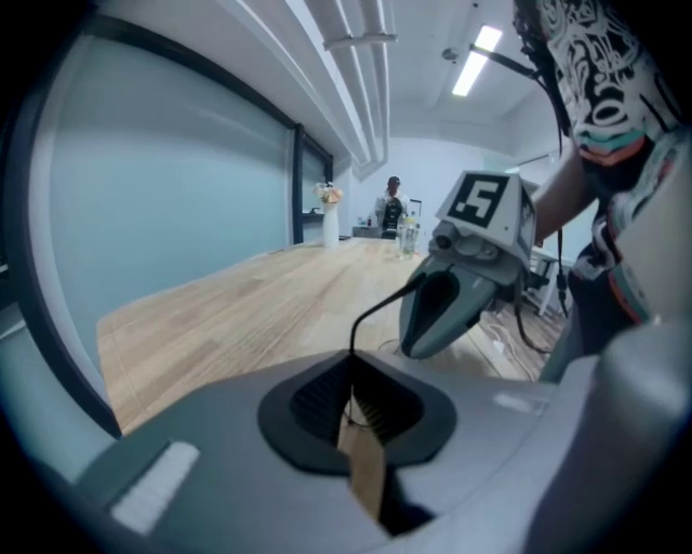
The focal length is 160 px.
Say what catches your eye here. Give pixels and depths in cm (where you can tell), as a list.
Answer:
- white vase (329, 224): 86.9 cm
- glasses (401, 292)
- distant person (393, 203): 235.9 cm

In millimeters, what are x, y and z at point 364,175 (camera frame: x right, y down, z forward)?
(321, -1976, 3084)

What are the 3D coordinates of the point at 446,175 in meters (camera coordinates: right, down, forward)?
(1.979, -1.962, 2.782)

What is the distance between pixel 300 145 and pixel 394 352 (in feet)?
5.66

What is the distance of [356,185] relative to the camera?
275.5cm

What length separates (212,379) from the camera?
0.423ft

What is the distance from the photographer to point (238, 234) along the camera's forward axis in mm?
937

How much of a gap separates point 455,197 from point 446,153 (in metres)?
3.94

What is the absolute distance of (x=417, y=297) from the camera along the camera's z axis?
6.77 inches

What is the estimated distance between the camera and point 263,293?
0.33 m

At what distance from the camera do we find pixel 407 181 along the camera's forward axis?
9.740 ft

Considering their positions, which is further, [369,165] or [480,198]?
[369,165]

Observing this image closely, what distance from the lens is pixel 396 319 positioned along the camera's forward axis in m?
0.26

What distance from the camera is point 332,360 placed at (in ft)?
0.31

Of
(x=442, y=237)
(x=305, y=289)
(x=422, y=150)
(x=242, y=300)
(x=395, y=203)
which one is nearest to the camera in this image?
(x=442, y=237)

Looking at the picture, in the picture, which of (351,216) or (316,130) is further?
(351,216)

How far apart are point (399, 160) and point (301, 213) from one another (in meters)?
2.66

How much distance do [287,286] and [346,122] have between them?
2128mm
